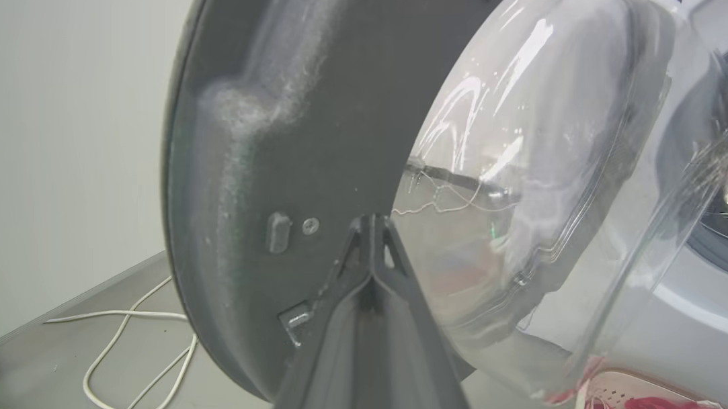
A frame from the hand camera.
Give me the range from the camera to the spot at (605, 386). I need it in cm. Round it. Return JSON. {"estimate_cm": 48}
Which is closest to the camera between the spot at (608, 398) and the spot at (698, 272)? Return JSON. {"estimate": "spot at (698, 272)"}
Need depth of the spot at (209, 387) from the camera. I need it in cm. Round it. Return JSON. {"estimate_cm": 64}
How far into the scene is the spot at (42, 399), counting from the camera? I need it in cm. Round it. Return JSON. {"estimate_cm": 65}
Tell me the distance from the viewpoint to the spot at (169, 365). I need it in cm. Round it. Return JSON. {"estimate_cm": 68}
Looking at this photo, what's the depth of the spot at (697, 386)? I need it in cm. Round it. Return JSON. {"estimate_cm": 46}
